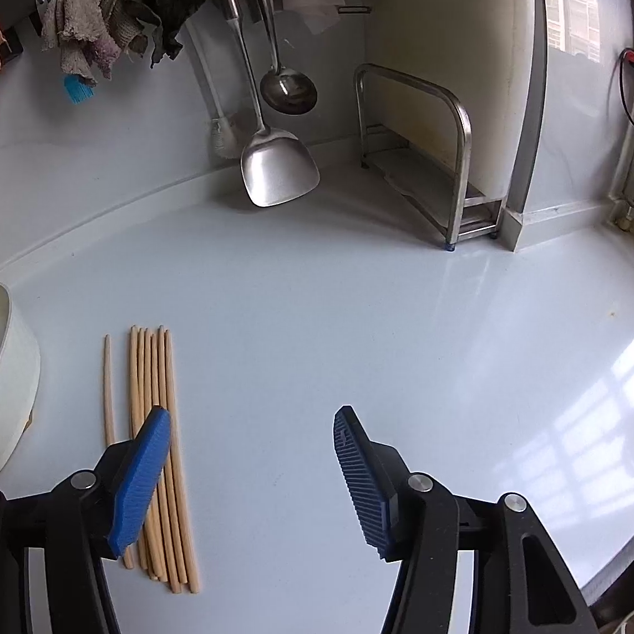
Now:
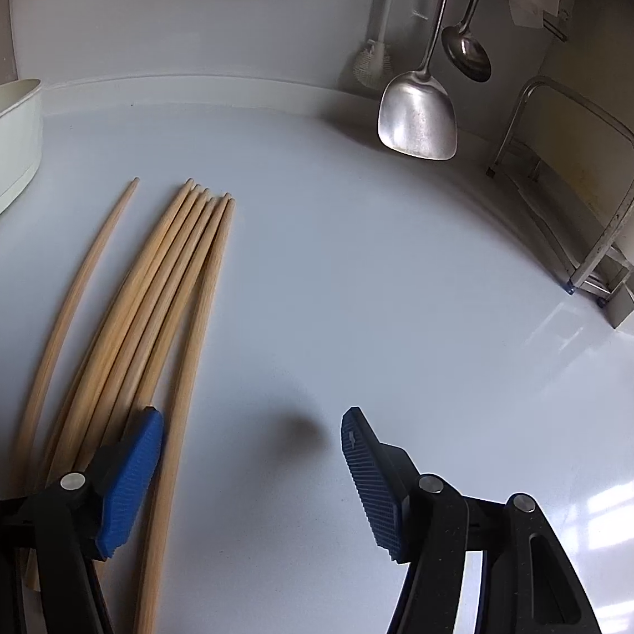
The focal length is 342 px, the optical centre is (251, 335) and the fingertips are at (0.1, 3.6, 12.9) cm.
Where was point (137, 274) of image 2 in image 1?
[136, 416]
